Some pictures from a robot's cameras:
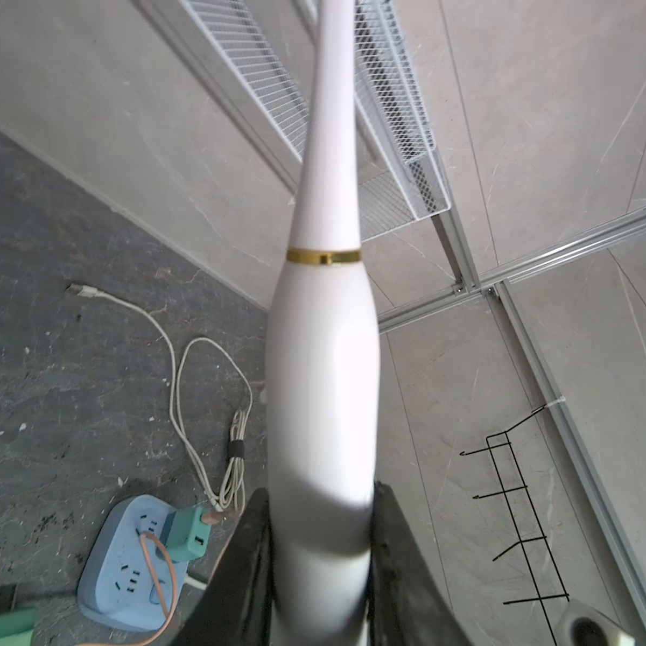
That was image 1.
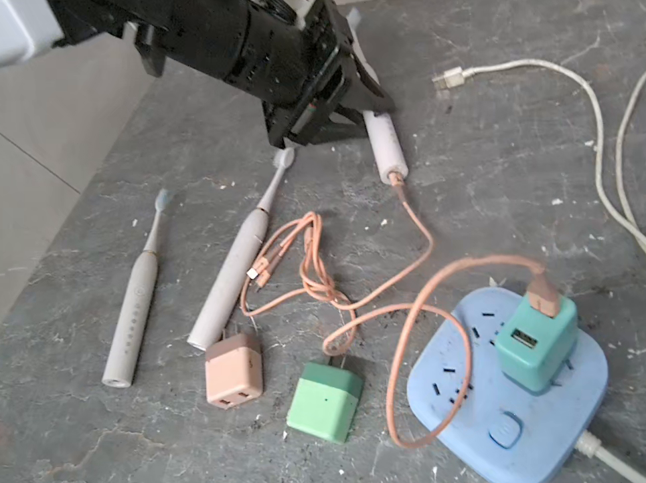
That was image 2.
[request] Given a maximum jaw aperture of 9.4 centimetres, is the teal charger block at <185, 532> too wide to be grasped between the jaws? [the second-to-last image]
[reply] no
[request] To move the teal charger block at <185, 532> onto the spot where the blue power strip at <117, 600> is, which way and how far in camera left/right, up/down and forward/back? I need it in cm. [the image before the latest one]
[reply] 4.7 centimetres left, 3.5 centimetres down, 3.7 centimetres back
